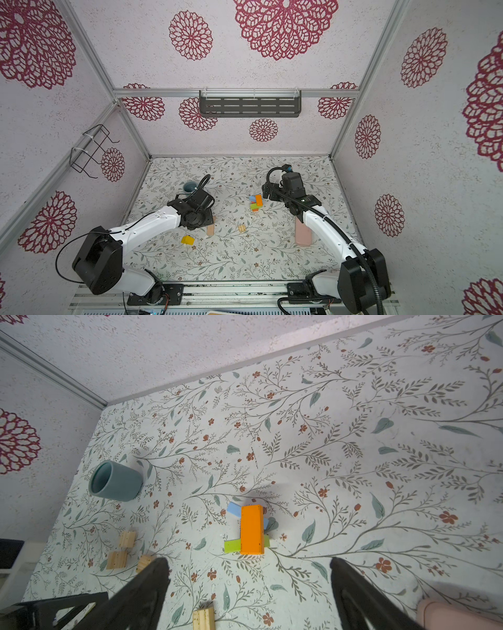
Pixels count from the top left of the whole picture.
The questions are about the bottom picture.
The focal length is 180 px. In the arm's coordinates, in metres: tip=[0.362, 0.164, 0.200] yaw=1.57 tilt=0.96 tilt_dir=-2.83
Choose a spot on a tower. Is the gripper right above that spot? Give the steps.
Tower: at (252, 529)
Spot straight below the gripper: (301, 559)
Error right in the image ≈ -0.049 m
Error up in the image ≈ 0.035 m
Image right, in the arm's axes = (cos(yaw), sin(yaw)) = (cos(1.57), sin(1.57)) = (0.001, 1.000)
Image up, in the arm's axes = (-sin(yaw), cos(yaw)) = (-1.000, 0.001)
Move = error right × image right + error up × image up = -0.049 × (0.001, 1.000) + 0.035 × (-1.000, 0.001) = (-0.035, -0.049) m
New position = tip + move = (0.362, 0.164) + (-0.035, -0.049) = (0.327, 0.115) m
Distance to move = √((-0.035)² + (-0.049)²) = 0.060 m
Lined up (within 0.02 m)? 0.060 ≥ 0.02, so no
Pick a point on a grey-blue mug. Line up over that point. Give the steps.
Grey-blue mug: at (115, 480)
Spot straight below the gripper: (301, 559)
Error right in the image ≈ -0.353 m
Error up in the image ≈ 0.140 m
Image right, in the arm's axes = (cos(yaw), sin(yaw)) = (cos(1.57), sin(1.57)) = (0.001, 1.000)
Image up, in the arm's axes = (-sin(yaw), cos(yaw)) = (-1.000, 0.001)
Move = error right × image right + error up × image up = -0.353 × (0.001, 1.000) + 0.140 × (-1.000, 0.001) = (-0.140, -0.353) m
New position = tip + move = (0.362, 0.164) + (-0.140, -0.353) = (0.222, -0.189) m
Distance to move = √((-0.140)² + (-0.353)²) = 0.380 m
Already lined up (within 0.02 m)? 0.380 ≥ 0.02, so no
